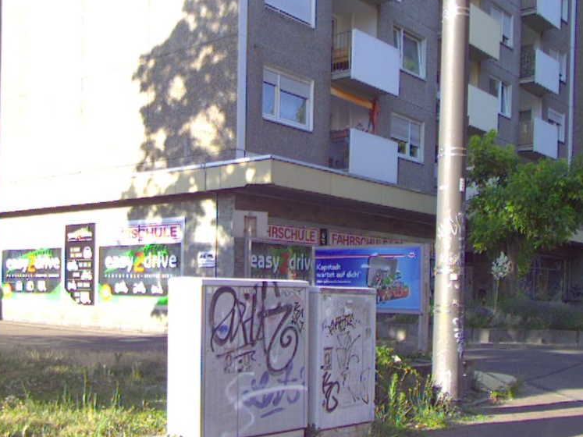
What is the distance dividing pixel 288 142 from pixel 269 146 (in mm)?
793

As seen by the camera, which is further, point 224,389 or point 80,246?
point 80,246

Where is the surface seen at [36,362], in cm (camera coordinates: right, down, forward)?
(-345, 186, 1005)

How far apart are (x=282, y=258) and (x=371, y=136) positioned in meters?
4.72

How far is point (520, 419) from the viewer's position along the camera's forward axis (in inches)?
331

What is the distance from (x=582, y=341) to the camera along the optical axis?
1916 centimetres

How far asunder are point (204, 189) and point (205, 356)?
48.4 ft

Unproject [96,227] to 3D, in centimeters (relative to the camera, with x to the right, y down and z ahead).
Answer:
(-579, 22, 2250)

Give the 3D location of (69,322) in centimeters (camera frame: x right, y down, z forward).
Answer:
(-684, 307, 2311)

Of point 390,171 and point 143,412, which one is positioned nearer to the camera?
point 143,412

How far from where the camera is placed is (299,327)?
6.01 metres

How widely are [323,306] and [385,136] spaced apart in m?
18.0

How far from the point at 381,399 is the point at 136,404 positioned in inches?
107

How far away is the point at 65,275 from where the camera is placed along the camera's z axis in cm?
2340

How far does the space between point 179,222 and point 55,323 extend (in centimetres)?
612

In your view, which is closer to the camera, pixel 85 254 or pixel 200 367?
pixel 200 367

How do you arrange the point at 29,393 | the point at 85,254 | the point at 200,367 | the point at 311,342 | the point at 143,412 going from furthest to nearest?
the point at 85,254
the point at 29,393
the point at 143,412
the point at 311,342
the point at 200,367

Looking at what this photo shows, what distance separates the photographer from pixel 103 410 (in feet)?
21.7

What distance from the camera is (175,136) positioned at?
815 inches

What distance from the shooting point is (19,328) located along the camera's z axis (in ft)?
66.6

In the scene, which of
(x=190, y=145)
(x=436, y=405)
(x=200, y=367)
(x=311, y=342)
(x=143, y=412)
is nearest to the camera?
(x=200, y=367)

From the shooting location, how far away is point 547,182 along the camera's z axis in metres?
21.6

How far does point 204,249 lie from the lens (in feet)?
65.0
